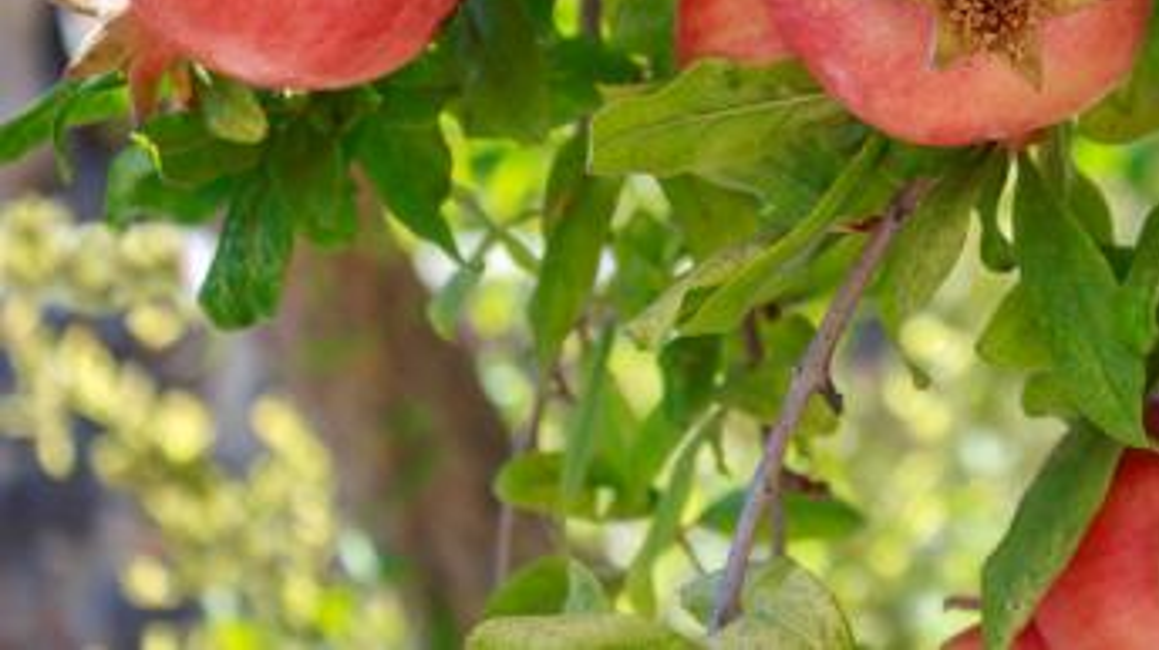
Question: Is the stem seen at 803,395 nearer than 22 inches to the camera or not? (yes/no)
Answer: no

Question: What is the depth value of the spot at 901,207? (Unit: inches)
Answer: 32.5 inches

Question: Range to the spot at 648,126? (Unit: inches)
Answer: 31.5 inches

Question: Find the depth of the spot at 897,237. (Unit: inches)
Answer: 32.7 inches

